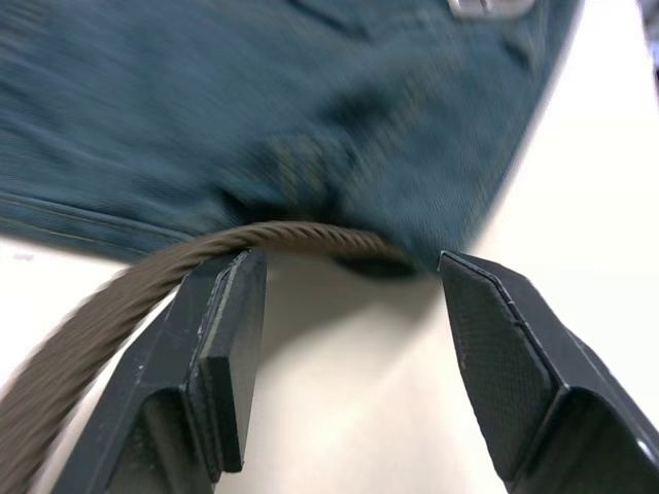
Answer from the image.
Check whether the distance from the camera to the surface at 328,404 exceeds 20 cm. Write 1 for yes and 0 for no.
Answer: 0
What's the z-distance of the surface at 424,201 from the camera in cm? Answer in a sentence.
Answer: The surface at 424,201 has a depth from the camera of 12.2 cm.
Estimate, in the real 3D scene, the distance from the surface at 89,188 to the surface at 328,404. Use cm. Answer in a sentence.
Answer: The Euclidean distance from the surface at 89,188 to the surface at 328,404 measures 11.3 cm.
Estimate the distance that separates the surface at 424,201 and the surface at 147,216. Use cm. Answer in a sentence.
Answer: As the crow flies, the surface at 424,201 to the surface at 147,216 is 9.2 cm.
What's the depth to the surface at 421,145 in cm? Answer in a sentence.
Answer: Measured from the camera, the surface at 421,145 is 13.3 cm away.
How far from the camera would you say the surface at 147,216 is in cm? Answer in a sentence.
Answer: Looking through the camera, the surface at 147,216 is about 13.9 cm away.
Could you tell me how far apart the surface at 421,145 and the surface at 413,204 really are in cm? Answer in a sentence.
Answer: As the crow flies, the surface at 421,145 to the surface at 413,204 is 2.4 cm.
